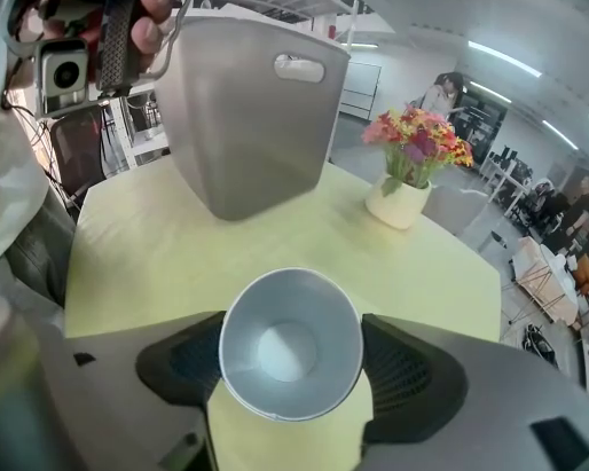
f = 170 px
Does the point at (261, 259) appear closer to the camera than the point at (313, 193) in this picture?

Yes.

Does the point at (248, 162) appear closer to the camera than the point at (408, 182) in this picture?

Yes.

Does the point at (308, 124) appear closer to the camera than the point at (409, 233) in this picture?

Yes.

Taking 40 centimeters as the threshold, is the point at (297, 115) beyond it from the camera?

No.

